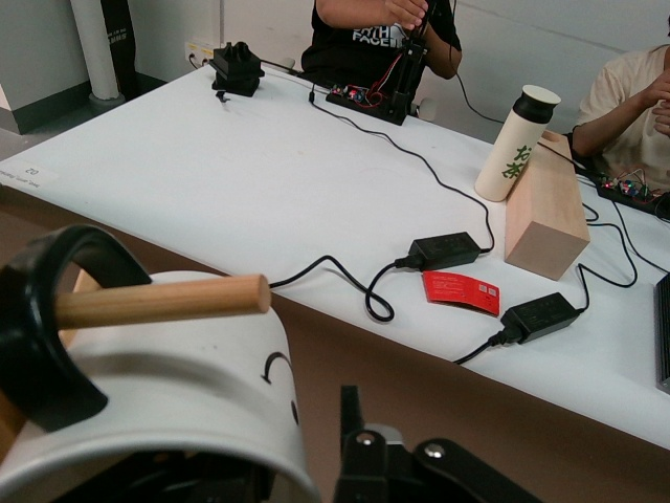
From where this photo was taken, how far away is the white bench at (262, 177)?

Approximately 0.717 m.

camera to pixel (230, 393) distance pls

Approximately 0.115 m.

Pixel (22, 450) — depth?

Approximately 0.090 m.

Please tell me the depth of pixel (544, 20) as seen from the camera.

Approximately 1.544 m.

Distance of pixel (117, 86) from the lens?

Approximately 2.091 m.

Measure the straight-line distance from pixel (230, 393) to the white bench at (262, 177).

Approximately 0.636 m.

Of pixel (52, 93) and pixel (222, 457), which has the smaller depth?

Pixel (222, 457).

